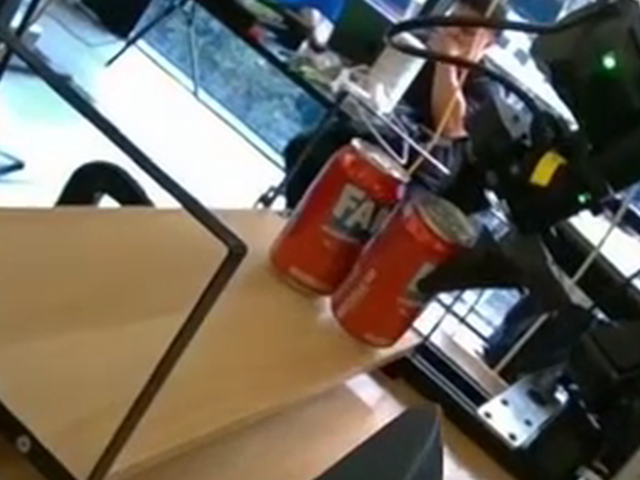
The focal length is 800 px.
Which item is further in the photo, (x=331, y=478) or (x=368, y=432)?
(x=368, y=432)

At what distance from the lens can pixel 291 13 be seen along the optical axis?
2.49 m

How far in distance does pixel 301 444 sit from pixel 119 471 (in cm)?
19.7

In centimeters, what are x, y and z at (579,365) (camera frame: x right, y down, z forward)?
(22.6, 11.0, 66.4)

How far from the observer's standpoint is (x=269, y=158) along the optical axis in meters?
3.71

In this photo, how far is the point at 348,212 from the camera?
635 millimetres

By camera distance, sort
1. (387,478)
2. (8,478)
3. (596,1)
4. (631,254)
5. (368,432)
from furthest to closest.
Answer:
(631,254), (368,432), (596,1), (8,478), (387,478)

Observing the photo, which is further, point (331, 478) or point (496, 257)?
point (496, 257)

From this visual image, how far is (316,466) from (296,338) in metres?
0.09

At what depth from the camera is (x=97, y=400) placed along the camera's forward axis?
419 millimetres

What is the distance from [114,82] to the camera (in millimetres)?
3595

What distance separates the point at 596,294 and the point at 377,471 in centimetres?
103.1

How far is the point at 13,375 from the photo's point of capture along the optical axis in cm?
40.6

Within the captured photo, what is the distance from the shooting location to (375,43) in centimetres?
245.8

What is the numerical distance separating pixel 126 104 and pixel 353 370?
303.8 centimetres

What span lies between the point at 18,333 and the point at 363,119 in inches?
73.20

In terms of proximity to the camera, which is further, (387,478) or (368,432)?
(368,432)

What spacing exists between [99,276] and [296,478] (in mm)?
176

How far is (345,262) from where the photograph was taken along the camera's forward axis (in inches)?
25.61

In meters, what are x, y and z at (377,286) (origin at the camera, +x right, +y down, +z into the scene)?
(0.046, 0.036, 0.617)

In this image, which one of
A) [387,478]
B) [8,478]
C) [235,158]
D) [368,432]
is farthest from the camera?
[235,158]

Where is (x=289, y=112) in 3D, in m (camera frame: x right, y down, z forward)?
(-0.112, -0.555, 3.641)

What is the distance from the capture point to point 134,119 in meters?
3.37
